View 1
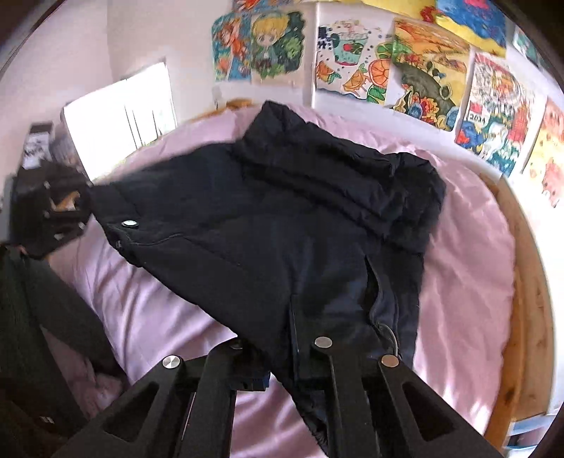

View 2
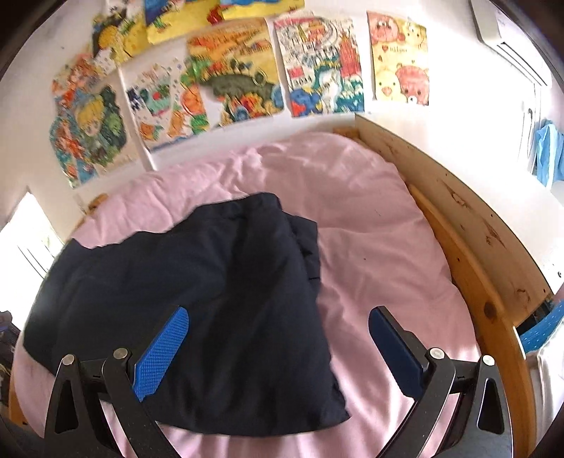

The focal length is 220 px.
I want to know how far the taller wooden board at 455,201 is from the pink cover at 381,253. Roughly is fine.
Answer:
They're about 173 mm apart.
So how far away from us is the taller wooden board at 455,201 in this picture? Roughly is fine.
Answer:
About 270 mm.
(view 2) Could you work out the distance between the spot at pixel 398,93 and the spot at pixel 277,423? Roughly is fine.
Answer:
904 mm
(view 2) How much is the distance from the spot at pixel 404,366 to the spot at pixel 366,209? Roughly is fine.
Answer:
About 315 mm apart.
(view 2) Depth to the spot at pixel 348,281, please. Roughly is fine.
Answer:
Close to 280 mm.
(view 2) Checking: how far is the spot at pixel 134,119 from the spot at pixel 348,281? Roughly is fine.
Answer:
832 mm or so.
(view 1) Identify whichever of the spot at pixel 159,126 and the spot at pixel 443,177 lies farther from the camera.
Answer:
It's the spot at pixel 159,126.
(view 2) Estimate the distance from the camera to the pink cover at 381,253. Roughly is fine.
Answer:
Roughly 287 mm from the viewpoint.
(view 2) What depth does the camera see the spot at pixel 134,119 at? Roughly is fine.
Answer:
About 551 mm from the camera.
